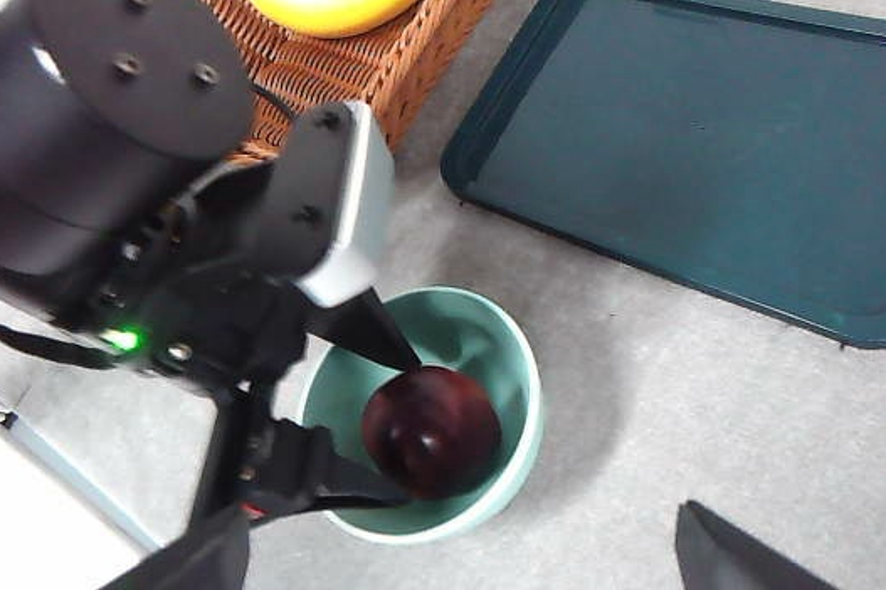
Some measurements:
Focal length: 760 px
the plum at (x=431, y=429) width:
5.8 centimeters.
